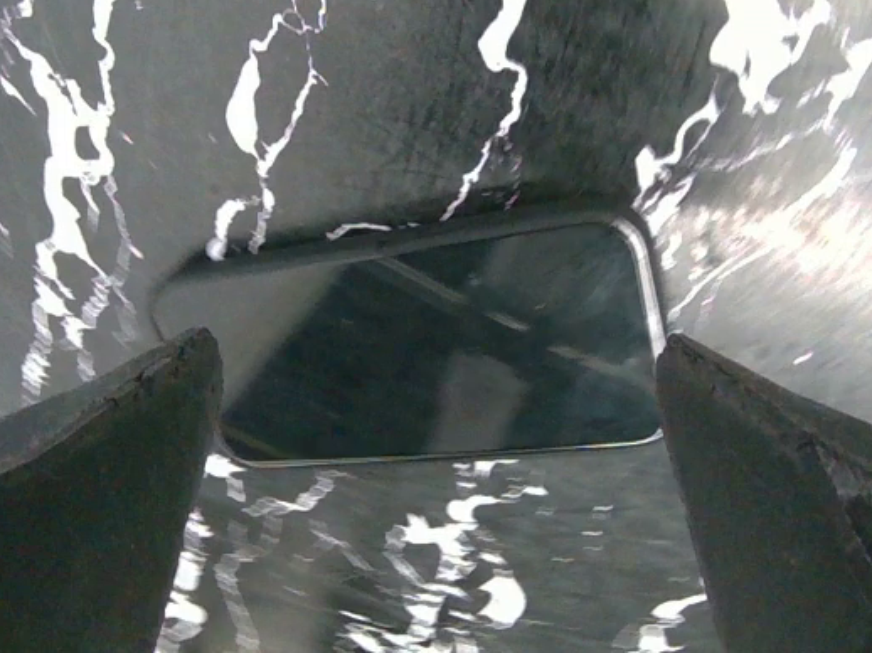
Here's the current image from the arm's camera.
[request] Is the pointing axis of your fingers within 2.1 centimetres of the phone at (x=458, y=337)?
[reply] no
